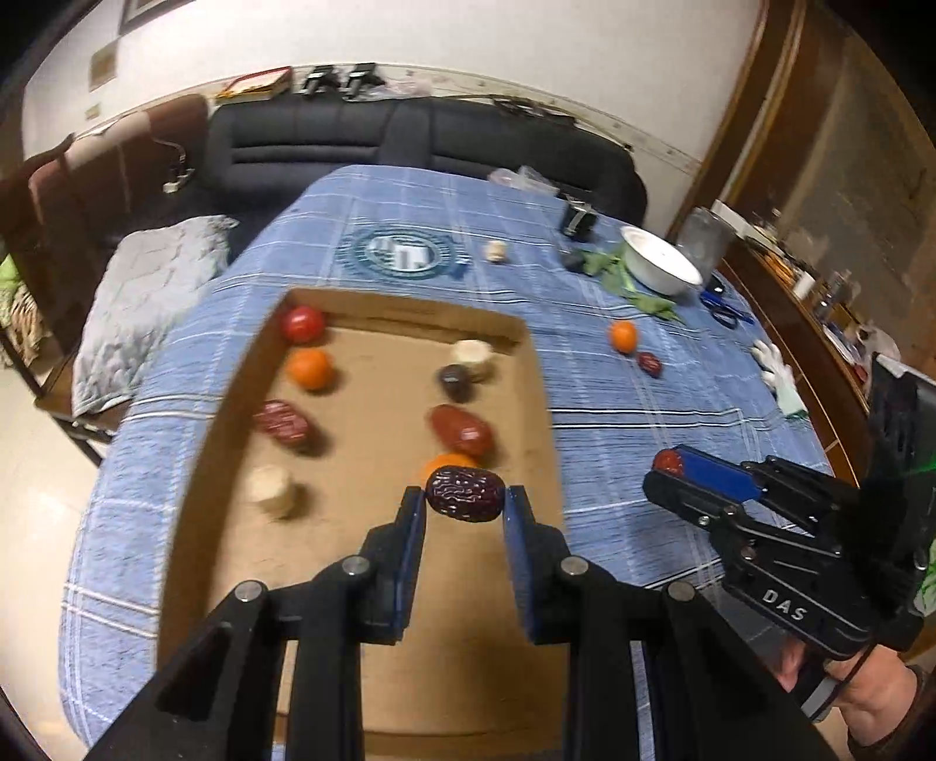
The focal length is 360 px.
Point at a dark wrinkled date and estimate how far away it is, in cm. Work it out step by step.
Pixel: (469, 495)
Edge pixels: (462, 520), (468, 467)
Span in pixels = √((468 − 462)² + (520 − 467)²) = 53 px
Actual span ≈ 1.8 cm
Depth = focal length × actual span / span in pixels = 360 × 1.8 / 53 = 12.2 cm
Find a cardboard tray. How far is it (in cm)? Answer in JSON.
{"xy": [463, 685], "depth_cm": 14.7}
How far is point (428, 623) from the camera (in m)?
0.166
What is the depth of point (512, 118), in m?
1.000
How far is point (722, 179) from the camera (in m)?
0.931
